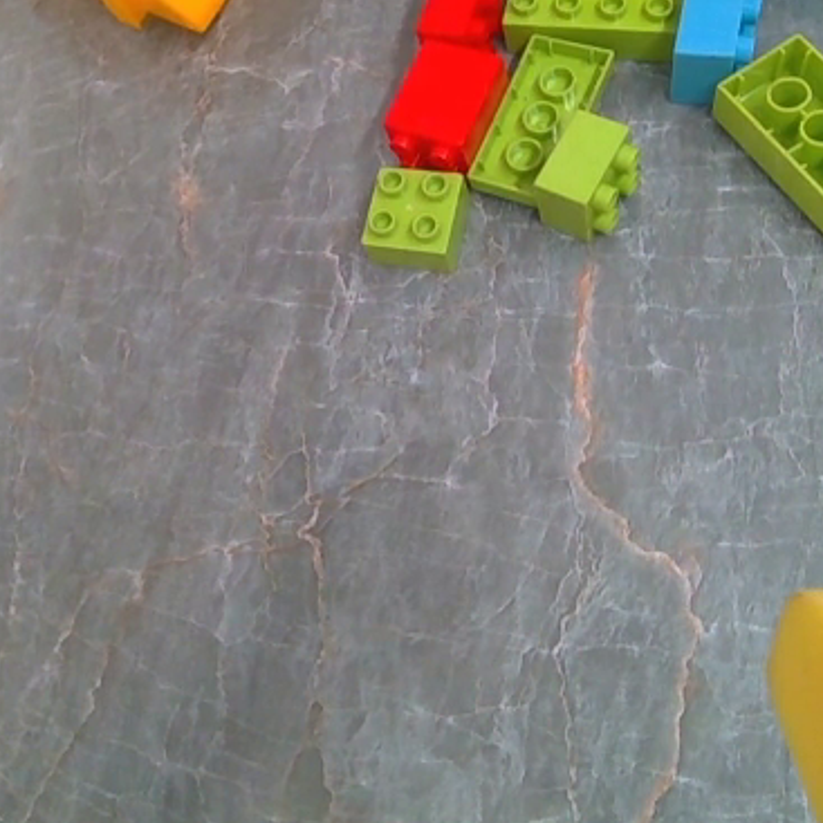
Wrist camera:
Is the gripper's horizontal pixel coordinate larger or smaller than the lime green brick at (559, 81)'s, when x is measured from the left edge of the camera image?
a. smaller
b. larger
a.
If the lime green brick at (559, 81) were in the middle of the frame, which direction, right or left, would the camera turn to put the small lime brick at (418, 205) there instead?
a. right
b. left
b.
